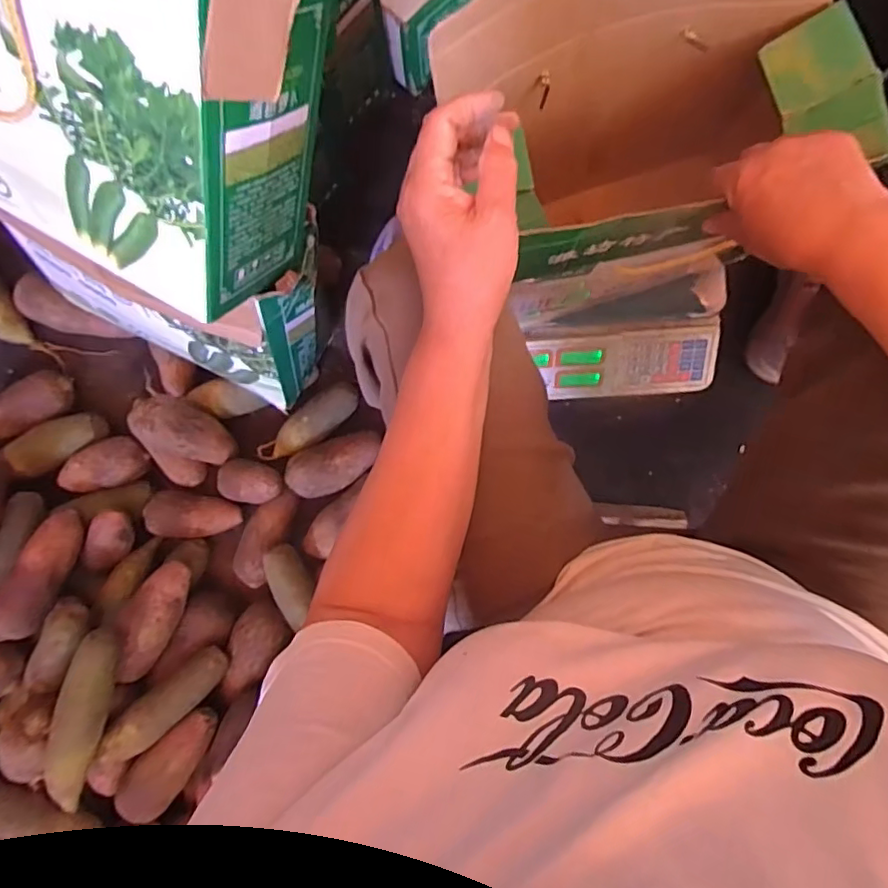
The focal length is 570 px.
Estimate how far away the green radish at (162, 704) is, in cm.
72.3
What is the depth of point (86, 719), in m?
0.638
